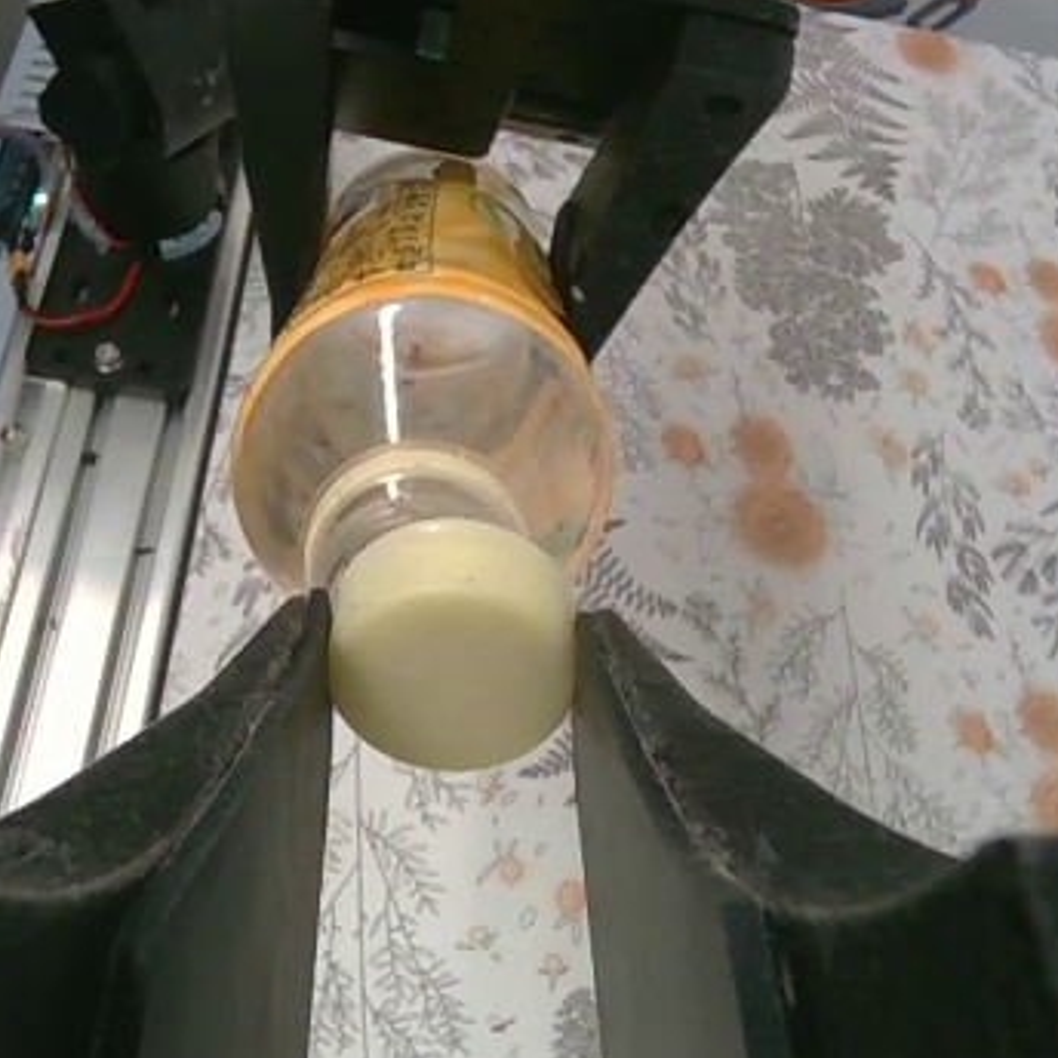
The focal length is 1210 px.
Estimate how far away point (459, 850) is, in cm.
45.1
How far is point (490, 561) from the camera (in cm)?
13.7
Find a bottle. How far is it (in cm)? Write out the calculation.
Pixel: (425, 435)
Edge pixels: (239, 423), (610, 496)
Size in the image = √((610 - 239)² + (496 - 423)²) = 378 px
Real size ≈ 5.9 cm
Depth = focal length × real size / size in the image = 1210 × 5.9 / 378 = 18.9 cm
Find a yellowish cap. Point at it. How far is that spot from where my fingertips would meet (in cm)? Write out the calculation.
Where the fingertips would meet: at (456, 634), depth ≈ 14.9 cm
Yellowish cap: at (453, 607), depth ≈ 13.4 cm
Ahead = object depth - fingertip depth = 13.4 - 14.9 = -1.5 cm
Right of the fingertips ≈ 0.0 cm
Down from the fingertips ≈ -0.5 cm
Distance = √(ahead² + right² + down²) = √((-1.5)² + 0.0² + (-0.5)²) = 1.6 cm
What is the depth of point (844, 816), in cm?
8.4
